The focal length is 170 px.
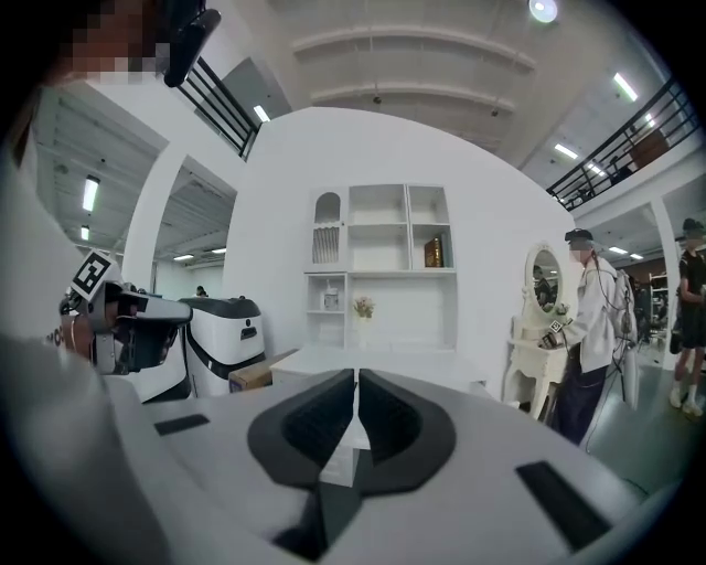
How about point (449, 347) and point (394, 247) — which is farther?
point (394, 247)

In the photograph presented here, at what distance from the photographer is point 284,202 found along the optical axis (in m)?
1.440

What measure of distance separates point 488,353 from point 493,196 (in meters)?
1.386

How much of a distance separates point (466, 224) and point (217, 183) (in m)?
2.573

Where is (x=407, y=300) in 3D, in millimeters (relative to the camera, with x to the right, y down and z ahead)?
(388, 108, 1208)

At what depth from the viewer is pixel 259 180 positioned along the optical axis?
1548 mm

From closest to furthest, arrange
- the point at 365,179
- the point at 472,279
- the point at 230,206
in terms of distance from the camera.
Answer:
the point at 472,279 → the point at 365,179 → the point at 230,206

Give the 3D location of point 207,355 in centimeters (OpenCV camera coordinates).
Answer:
(-87.7, 41.5, 75.9)

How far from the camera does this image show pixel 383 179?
1.307 metres

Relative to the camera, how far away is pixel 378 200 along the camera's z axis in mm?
1257

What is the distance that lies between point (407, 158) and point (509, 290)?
1.478 m

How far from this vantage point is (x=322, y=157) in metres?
1.425

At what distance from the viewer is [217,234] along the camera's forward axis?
3.087 m

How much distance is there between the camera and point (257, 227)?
1478mm

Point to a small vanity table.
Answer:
[542,363]

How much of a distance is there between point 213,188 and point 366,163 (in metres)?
1.803

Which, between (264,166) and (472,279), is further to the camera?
(264,166)

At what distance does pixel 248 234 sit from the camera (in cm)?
149.5
